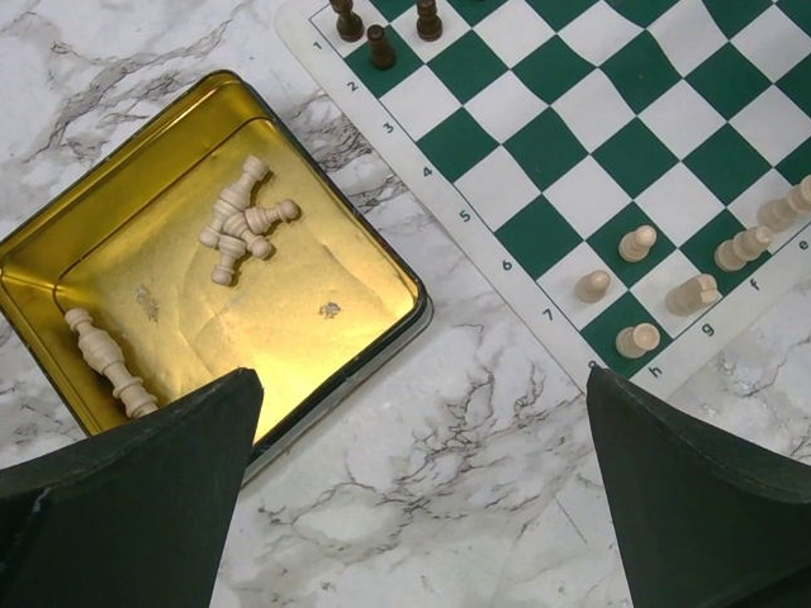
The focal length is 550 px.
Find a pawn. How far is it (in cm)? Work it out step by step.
Position in the image: (232, 247)
Endpoints: (223, 284), (234, 237)
Size in the image = √((234 - 223)² + (284 - 237)²) = 48 px
Real size ≈ 2.7 cm
Distance = focal length × real size / size in the image = 550 × 2.7 / 48 = 30.9 cm
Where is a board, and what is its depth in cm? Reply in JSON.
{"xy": [587, 119], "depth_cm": 32.3}
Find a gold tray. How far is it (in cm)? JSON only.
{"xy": [326, 304], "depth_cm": 31.4}
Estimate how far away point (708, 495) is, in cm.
8.1
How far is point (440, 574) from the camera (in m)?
0.289
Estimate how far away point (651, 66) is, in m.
0.326
